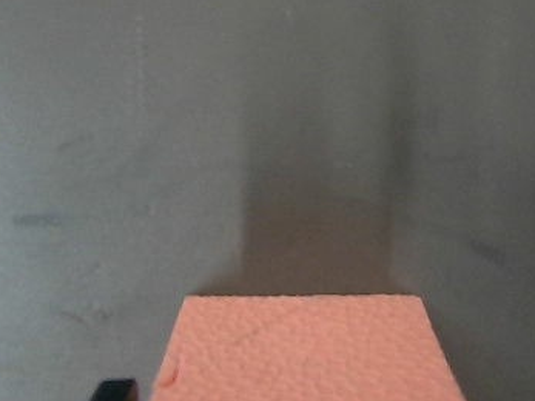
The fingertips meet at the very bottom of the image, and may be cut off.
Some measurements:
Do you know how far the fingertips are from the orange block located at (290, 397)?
3.5 centimeters
